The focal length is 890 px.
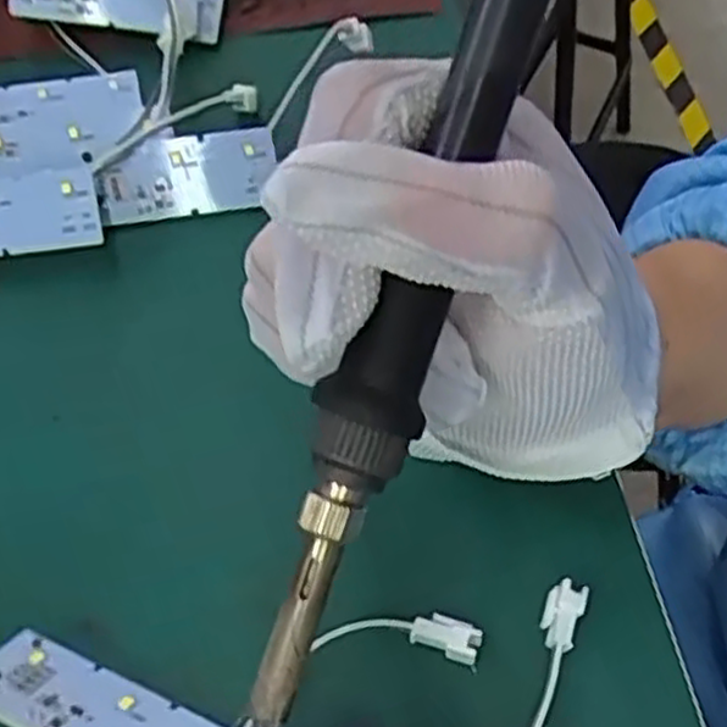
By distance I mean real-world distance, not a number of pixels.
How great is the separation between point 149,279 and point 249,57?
11.1 cm

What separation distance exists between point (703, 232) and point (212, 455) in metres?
0.17

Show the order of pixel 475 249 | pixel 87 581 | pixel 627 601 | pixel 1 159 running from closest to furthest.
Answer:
pixel 475 249, pixel 627 601, pixel 87 581, pixel 1 159

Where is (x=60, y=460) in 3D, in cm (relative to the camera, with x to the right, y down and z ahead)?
(-9.2, 3.2, 28.4)

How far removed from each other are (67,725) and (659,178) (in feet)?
0.92

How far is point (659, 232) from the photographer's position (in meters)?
0.31

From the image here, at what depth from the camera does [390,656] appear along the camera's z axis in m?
0.23

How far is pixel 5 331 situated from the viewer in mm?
303

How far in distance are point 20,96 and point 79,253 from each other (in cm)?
7.7

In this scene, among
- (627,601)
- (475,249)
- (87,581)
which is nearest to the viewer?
(475,249)

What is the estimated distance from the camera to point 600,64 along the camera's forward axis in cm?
138.8

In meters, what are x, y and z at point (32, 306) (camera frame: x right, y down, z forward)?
(-0.104, -0.015, 0.307)

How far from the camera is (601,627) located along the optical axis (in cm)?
23.4

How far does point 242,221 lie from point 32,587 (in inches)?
5.61

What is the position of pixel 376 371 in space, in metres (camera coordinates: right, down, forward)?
(0.003, 0.002, 0.176)

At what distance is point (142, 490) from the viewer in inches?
10.84

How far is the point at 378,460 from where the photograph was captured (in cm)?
17.6

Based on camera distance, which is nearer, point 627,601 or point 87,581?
point 627,601

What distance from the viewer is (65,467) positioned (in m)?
0.28

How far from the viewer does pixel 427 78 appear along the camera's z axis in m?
0.18

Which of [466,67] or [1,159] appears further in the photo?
[1,159]

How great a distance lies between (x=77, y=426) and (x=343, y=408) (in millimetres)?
142
